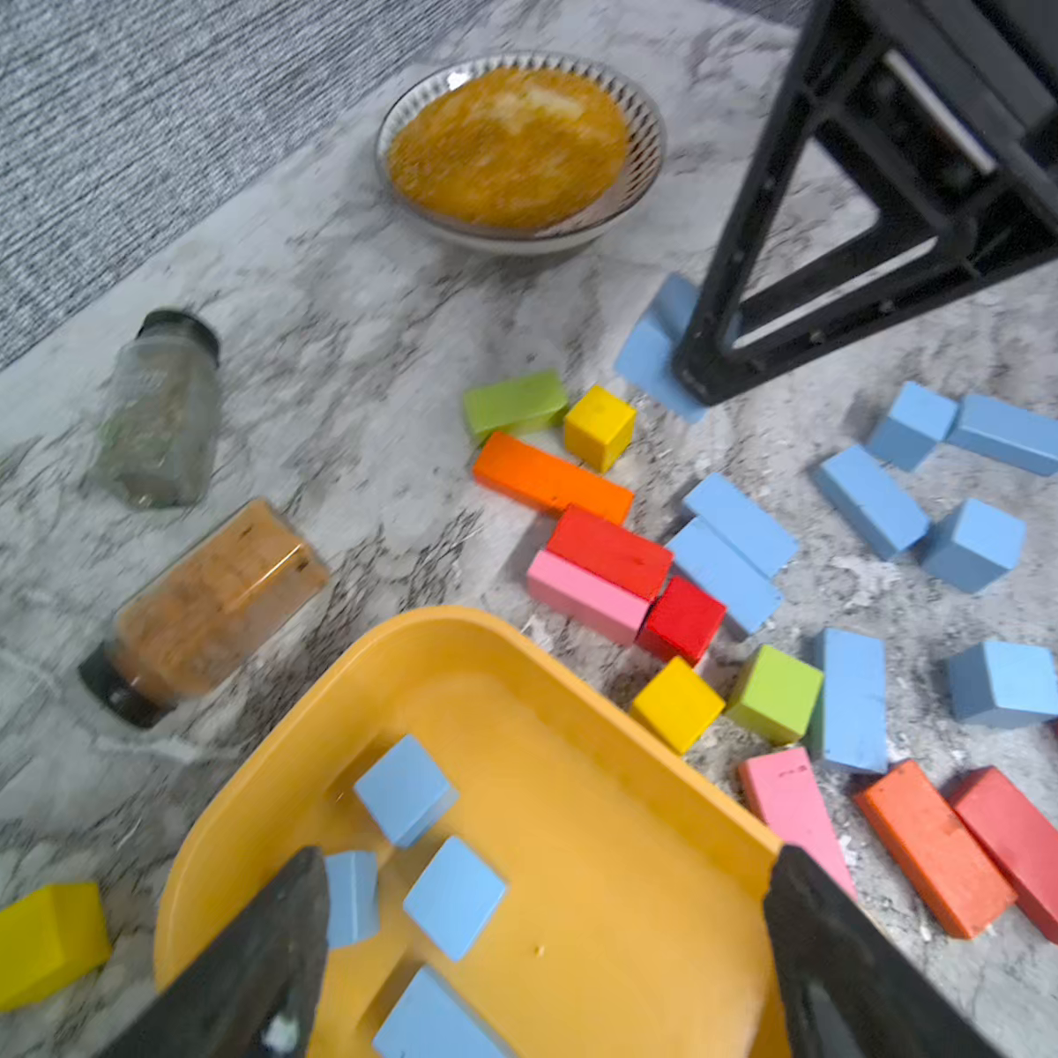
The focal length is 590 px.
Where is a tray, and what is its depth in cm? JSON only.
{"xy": [626, 882], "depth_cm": 25.1}
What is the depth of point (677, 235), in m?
0.425
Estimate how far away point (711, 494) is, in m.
0.318
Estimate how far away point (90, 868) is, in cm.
25.8
